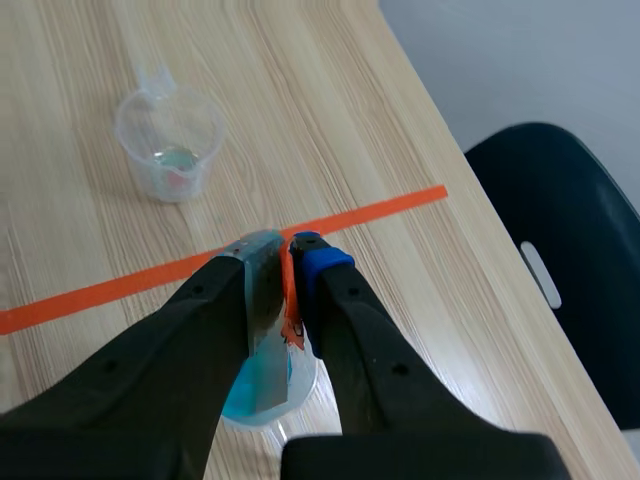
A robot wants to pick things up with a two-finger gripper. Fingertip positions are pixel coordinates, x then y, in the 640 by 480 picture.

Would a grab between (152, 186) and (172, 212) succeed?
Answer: No

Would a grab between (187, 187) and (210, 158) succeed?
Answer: No

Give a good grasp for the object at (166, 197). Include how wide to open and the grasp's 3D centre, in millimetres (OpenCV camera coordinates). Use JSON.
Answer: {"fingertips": [[189, 156], [209, 189]], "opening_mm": 39, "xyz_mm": [-116, -60, 358]}

